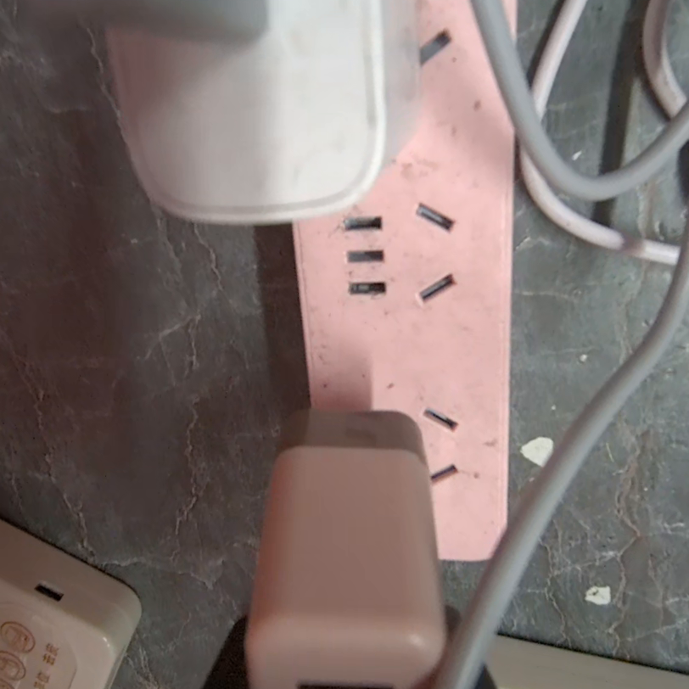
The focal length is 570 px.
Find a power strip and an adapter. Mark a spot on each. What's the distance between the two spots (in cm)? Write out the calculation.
Power strip: at (467, 339), depth: about 11.9 cm
Adapter: at (344, 543), depth: about 7.9 cm
Offset in the image plane: about 3.6 cm
Depth offset = 11.9 - 7.9 = 4.0 cm
Distance = sqrt(offset in the image plane^2 + depth offset^2) = sqrt(3.6^2 + 4.0^2) = 5.4 cm
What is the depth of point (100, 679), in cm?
18.9
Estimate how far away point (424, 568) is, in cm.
7.7
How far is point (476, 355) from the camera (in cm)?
12.0
